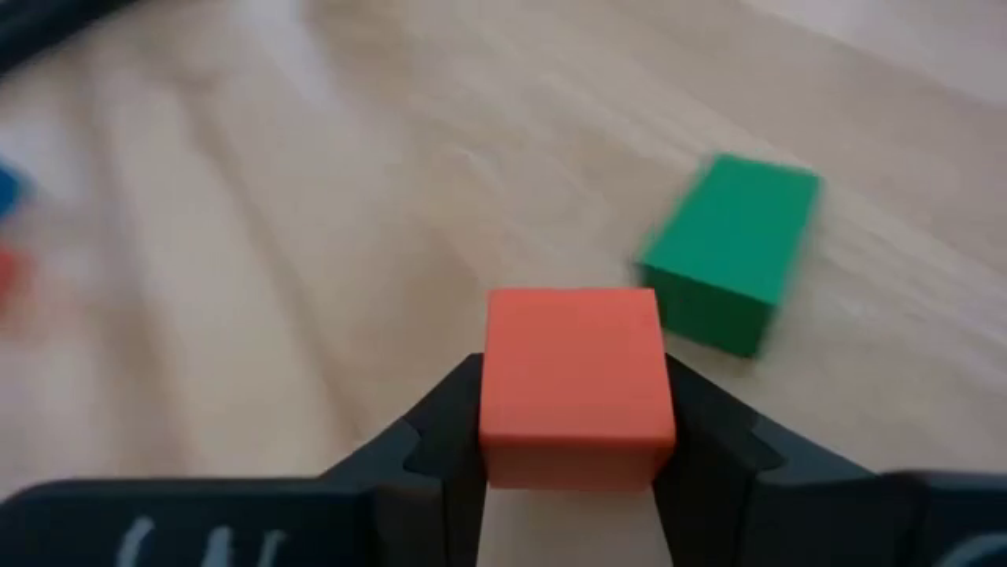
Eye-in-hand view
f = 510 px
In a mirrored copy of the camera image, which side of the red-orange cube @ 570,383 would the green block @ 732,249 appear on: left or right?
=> left
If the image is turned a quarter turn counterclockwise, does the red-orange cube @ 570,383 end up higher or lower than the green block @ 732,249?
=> lower
